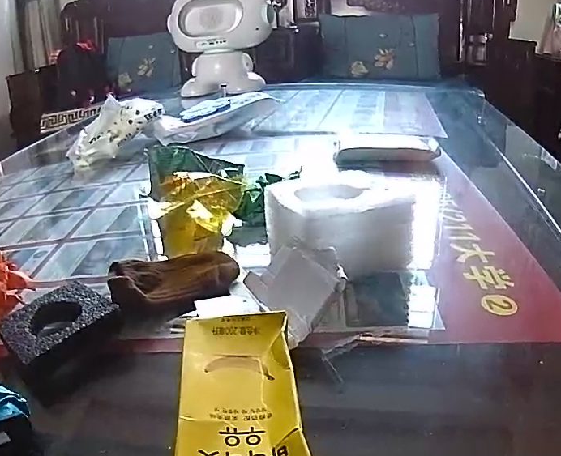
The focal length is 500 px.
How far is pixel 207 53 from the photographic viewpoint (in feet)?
3.96

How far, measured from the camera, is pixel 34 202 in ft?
1.86

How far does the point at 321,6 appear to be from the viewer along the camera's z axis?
7.168ft

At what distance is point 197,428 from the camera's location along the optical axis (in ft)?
0.53

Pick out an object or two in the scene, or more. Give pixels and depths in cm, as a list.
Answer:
- yellow milk carton (249, 455): 15.3 cm
- white bag (111, 127): 69.6 cm

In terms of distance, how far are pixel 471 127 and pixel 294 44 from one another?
126.4cm

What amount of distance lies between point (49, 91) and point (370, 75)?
4.548ft

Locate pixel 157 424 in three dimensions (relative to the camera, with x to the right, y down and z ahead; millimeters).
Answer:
(-59, 89, 215)

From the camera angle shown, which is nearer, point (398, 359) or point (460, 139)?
point (398, 359)

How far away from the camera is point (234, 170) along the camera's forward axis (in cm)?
50.2

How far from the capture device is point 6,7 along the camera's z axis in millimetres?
2176

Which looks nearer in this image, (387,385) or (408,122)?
(387,385)

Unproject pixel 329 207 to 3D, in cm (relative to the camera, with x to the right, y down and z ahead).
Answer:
(3.0, -1.3, 30.9)

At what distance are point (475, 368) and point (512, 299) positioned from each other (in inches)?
3.24

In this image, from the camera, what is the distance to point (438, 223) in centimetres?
40.8

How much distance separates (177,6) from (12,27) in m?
1.71

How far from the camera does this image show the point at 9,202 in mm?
592

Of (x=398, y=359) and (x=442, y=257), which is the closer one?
(x=398, y=359)
